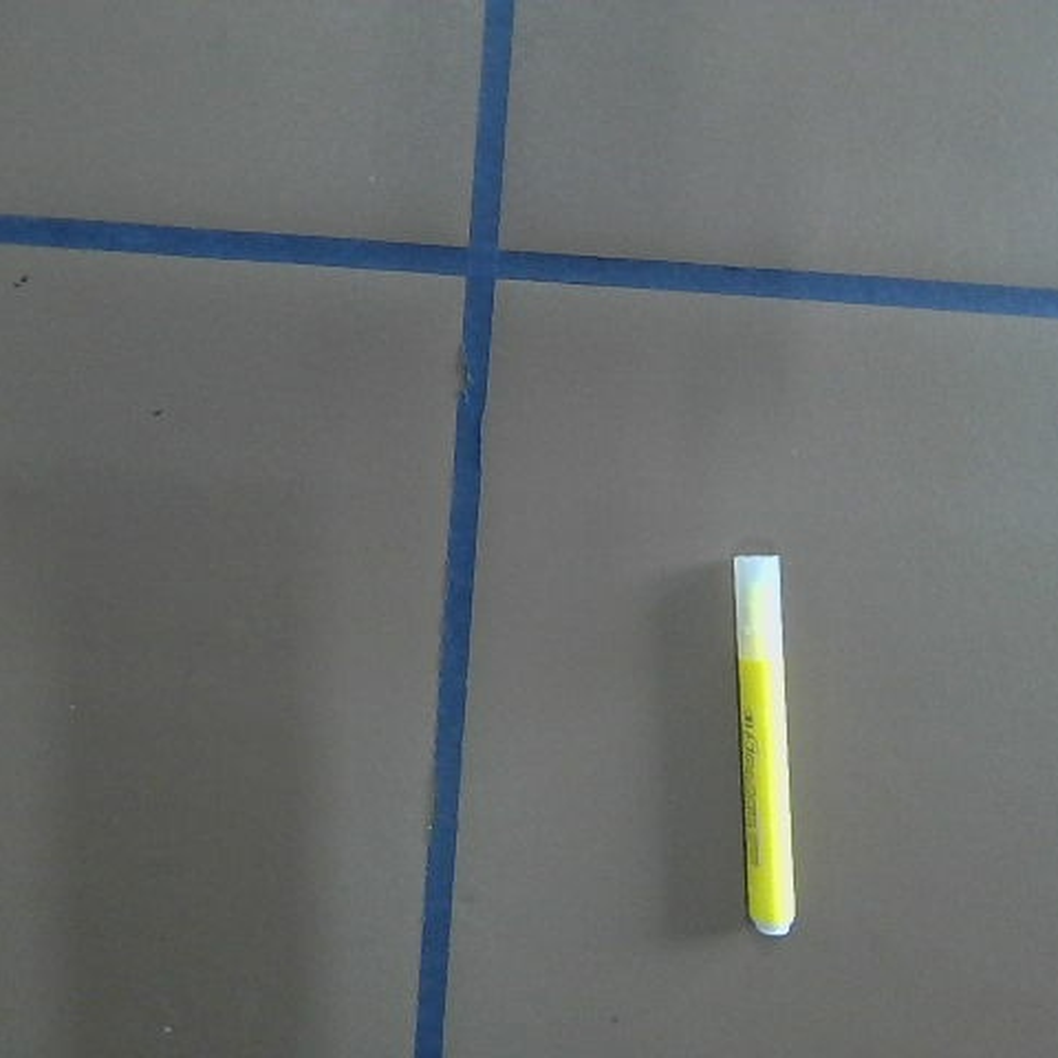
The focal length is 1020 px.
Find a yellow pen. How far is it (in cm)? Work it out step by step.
Position in the image: (759, 571)
Edge pixels: (755, 555), (772, 936)
Size in the image = √((772 − 755)² + (936 − 555)²) = 381 px
True size ≈ 13.4 cm
Distance from the camera = focal length × true size / size in the image = 1020 × 13.4 / 381 = 35.9 cm
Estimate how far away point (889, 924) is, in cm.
36.8
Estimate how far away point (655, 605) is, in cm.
36.4
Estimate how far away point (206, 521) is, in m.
0.360
